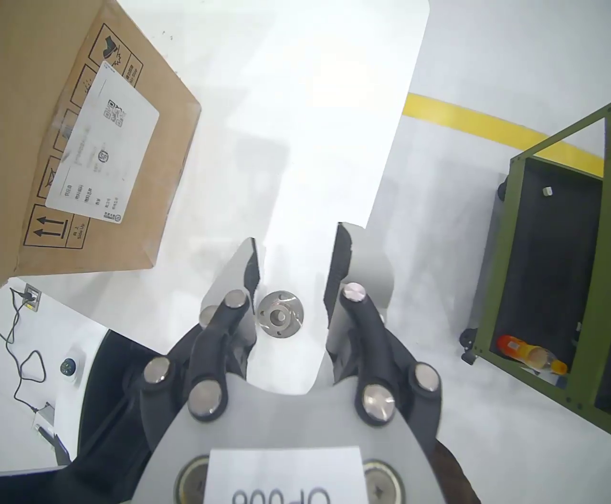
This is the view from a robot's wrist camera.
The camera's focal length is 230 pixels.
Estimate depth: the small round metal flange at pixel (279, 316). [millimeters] That's 270 mm.
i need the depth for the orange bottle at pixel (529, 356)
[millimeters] 575 mm, roughly.
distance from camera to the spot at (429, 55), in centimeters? About 88.5 cm.
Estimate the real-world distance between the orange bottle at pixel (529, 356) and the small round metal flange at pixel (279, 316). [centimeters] I get 78.3 cm.
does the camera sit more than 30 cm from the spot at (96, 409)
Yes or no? Yes
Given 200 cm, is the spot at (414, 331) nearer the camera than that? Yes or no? Yes
